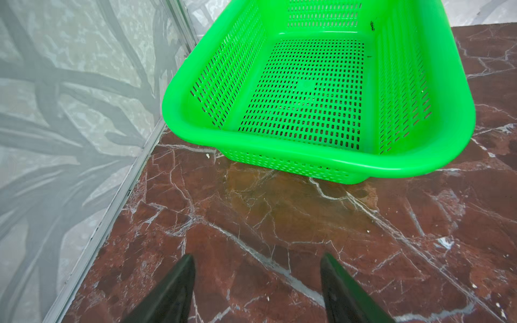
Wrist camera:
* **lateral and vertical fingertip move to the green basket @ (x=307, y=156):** Right 3.7 cm, up 3.2 cm.
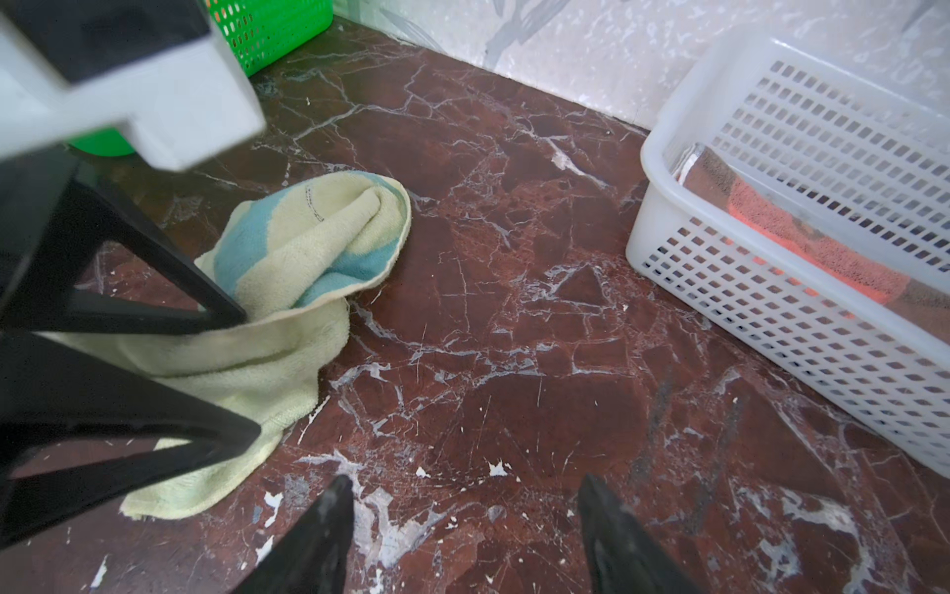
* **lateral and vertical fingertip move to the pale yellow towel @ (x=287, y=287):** Left 10.1 cm, up 0.4 cm.
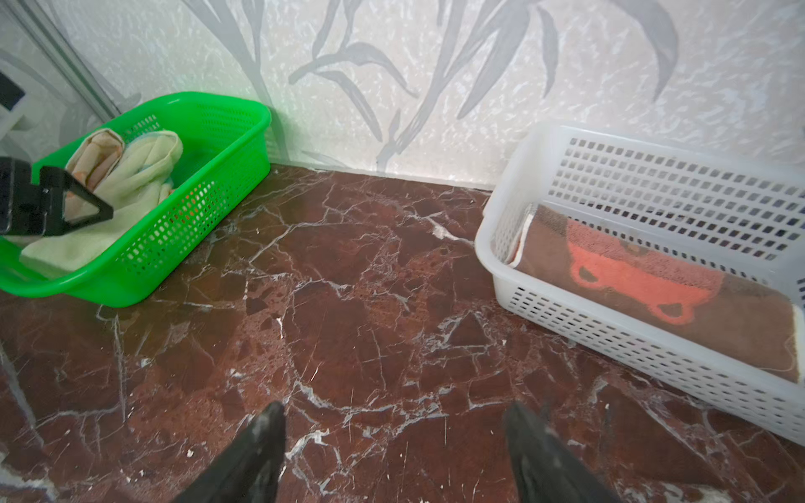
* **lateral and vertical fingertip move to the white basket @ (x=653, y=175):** Right 32.7 cm, up 1.1 cm.
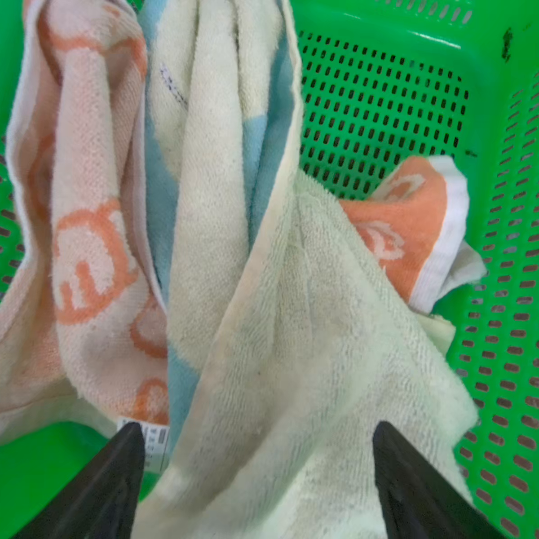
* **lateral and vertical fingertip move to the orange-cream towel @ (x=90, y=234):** Left 5.8 cm, up 4.9 cm.
